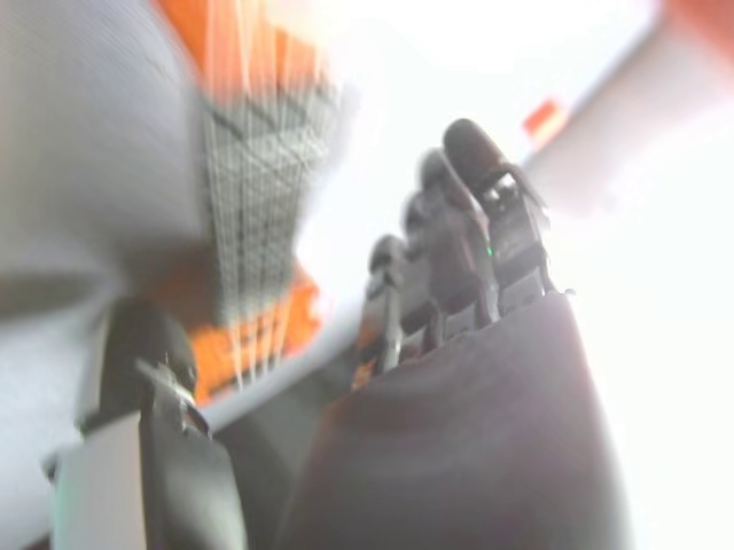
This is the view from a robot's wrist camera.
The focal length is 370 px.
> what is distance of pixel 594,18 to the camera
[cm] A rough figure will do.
approximately 22 centimetres
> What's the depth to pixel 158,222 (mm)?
approximately 133 millimetres
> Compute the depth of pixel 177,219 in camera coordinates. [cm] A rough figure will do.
approximately 14 centimetres
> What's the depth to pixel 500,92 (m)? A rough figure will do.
approximately 0.22 metres
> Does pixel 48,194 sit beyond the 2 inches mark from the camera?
yes
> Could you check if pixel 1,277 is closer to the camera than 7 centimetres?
no
